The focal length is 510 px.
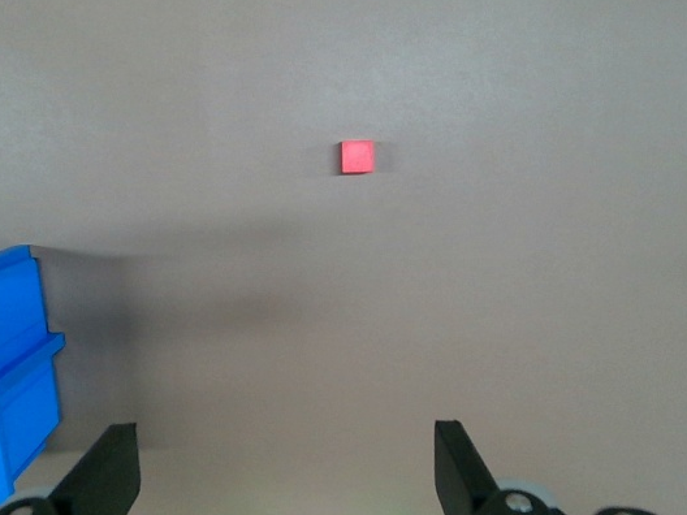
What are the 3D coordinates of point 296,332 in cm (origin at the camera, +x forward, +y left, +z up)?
(64.0, 6.1, -9.5)

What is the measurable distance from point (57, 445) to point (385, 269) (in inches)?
19.59

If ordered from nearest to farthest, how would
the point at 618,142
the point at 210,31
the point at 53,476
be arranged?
the point at 210,31
the point at 618,142
the point at 53,476

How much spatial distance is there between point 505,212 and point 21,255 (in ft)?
1.906

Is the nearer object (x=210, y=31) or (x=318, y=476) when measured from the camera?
(x=210, y=31)

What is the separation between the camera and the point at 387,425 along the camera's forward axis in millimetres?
675

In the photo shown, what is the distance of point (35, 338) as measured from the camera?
590 mm

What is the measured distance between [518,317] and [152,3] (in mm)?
576

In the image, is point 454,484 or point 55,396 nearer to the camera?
point 454,484

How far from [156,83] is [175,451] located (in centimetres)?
47.4

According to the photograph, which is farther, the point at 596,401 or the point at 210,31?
the point at 596,401

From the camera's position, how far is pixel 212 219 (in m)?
0.604

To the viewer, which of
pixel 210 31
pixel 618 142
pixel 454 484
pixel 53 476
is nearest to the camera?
pixel 454 484

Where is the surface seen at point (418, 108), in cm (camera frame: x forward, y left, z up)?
(58.8, -8.7, 17.4)

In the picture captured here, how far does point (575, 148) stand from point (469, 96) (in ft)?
0.472

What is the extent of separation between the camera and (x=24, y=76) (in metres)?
0.557

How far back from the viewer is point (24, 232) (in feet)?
1.953

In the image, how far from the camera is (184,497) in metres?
0.685

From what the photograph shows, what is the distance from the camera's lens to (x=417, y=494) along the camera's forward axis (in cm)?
69.9

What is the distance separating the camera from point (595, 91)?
0.594m

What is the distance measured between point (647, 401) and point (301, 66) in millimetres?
619

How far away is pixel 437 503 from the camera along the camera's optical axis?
2.307ft

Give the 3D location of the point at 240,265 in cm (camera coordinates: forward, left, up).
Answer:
(61.8, 12.8, -1.0)
